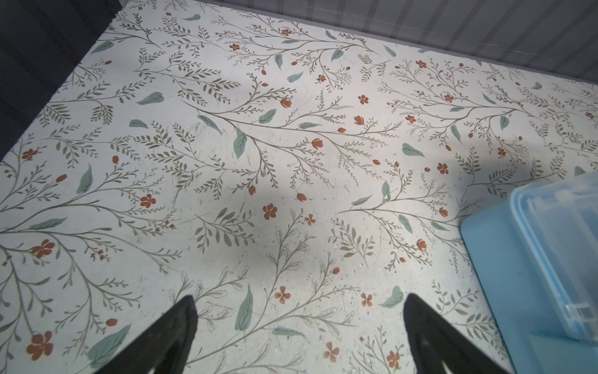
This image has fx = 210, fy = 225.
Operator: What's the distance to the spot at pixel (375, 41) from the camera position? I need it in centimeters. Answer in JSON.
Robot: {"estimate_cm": 37.5}
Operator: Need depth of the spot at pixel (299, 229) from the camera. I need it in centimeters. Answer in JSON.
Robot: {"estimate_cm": 22.9}
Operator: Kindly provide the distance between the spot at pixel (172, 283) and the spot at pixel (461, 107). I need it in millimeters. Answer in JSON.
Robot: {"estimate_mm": 449}
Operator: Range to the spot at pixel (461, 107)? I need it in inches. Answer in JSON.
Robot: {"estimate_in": 13.2}
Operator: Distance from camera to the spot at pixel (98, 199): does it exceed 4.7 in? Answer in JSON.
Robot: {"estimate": true}
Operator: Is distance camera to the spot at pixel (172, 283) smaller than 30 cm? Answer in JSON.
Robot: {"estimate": true}
